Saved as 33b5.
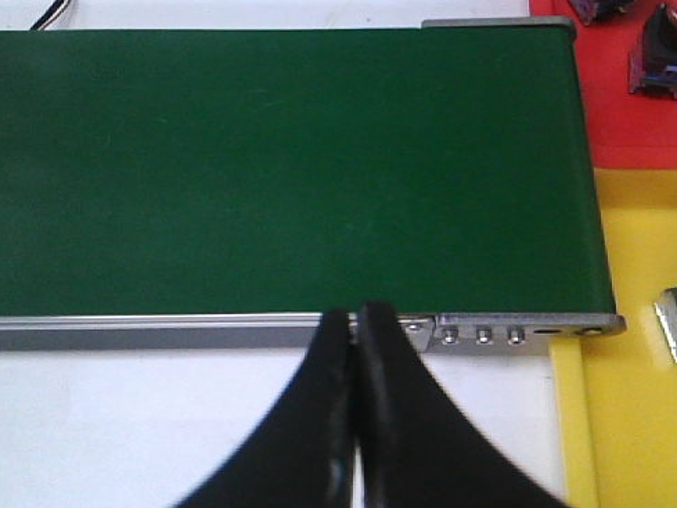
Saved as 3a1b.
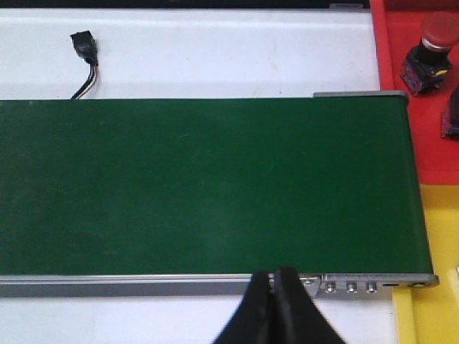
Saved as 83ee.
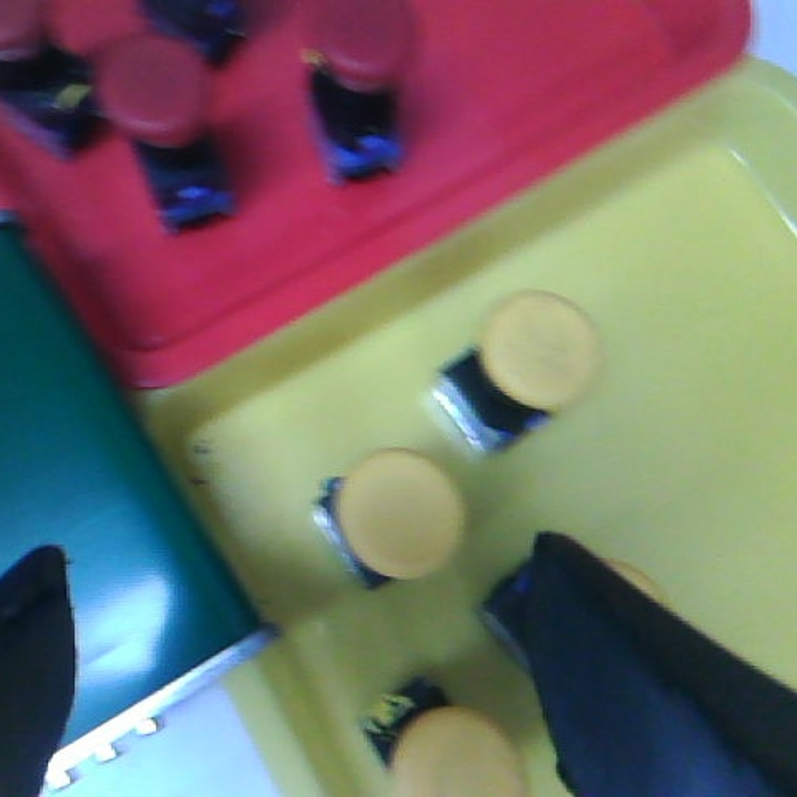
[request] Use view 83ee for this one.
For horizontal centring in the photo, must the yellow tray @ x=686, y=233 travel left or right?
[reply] left
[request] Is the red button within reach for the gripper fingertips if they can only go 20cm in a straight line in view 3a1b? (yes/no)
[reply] no
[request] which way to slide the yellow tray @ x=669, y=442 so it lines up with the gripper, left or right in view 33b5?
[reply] left
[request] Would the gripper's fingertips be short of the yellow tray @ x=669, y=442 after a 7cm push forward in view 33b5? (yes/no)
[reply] yes
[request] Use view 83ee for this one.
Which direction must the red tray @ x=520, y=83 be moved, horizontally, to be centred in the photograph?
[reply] left
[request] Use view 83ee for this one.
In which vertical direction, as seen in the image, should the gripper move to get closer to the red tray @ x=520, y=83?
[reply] up
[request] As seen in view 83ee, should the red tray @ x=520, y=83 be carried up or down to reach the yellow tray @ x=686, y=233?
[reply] down
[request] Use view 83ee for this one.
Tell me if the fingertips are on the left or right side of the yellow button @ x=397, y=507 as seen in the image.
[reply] left
